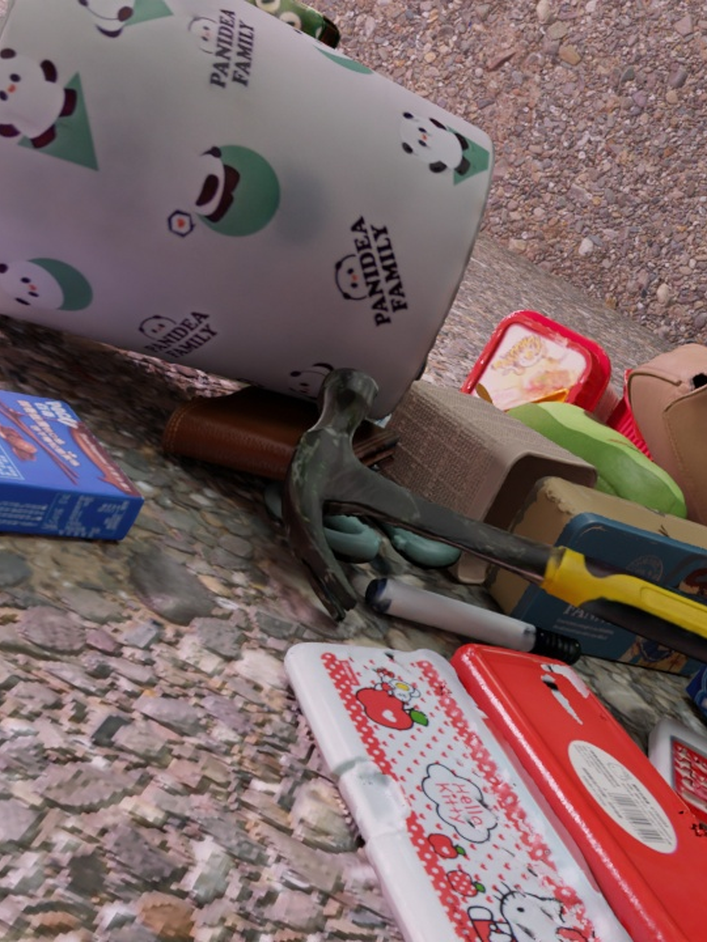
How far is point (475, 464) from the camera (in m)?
0.710
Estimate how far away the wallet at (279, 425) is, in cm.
68.6
